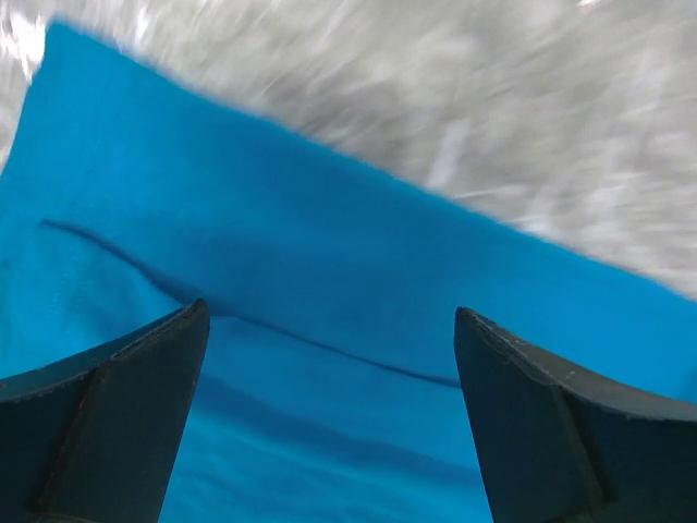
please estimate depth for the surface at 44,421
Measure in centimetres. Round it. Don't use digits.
seven centimetres
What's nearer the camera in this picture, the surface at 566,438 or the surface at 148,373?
the surface at 566,438
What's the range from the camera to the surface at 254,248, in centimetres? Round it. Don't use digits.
eighteen centimetres
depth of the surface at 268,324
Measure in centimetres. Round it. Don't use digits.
nineteen centimetres
